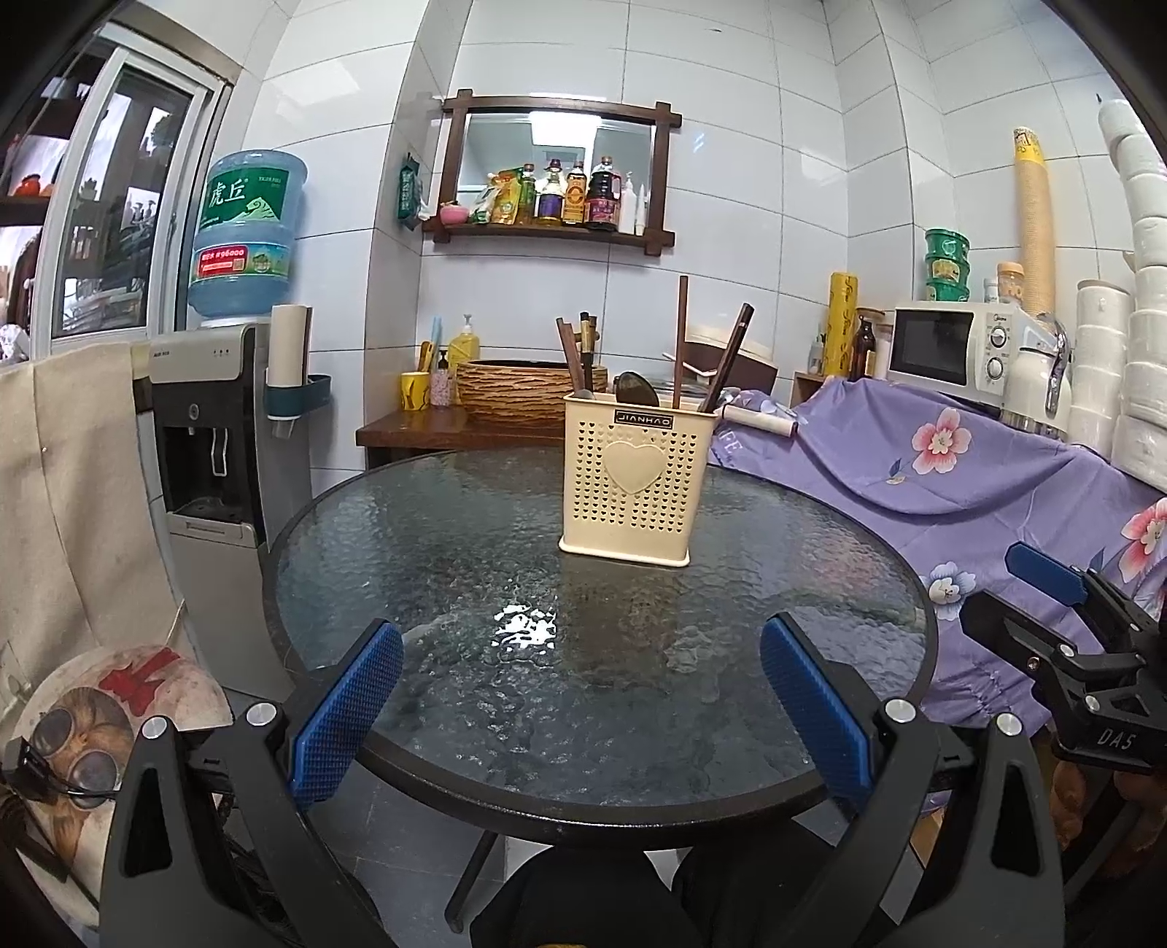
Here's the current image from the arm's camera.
**Give me the depth of the cream utensil caddy. Use m. No need to be exact. Leave out the unit.**
0.41

**What does the cream utensil caddy measure across? Use m. No need to be exact. Leave out the unit.**
0.13

**From the camera, how far is the shelf bottles? Use m. No need to be exact. Leave out the unit.**
1.11

